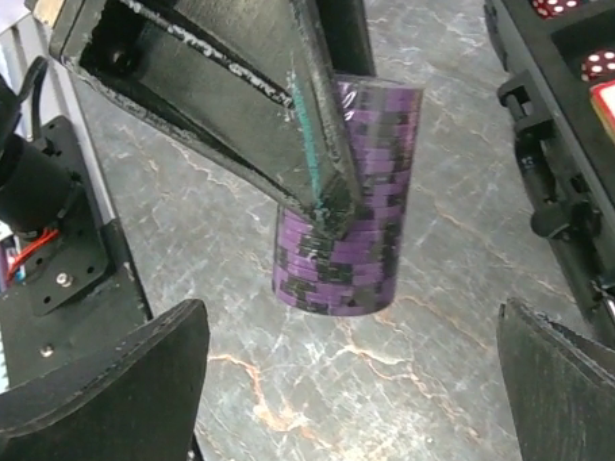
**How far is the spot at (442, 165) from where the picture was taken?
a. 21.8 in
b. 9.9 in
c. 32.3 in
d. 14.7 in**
d. 14.7 in

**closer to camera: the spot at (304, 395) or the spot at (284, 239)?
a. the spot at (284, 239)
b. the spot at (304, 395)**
a. the spot at (284, 239)

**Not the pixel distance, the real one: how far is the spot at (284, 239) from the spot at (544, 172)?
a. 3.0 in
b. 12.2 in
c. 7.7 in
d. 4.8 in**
c. 7.7 in

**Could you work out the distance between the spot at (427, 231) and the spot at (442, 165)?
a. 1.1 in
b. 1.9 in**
b. 1.9 in

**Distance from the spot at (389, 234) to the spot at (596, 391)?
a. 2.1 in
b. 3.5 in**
b. 3.5 in

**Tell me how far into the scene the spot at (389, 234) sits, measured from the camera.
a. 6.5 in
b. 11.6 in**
a. 6.5 in

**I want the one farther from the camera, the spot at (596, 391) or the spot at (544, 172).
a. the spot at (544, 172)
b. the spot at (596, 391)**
a. the spot at (544, 172)

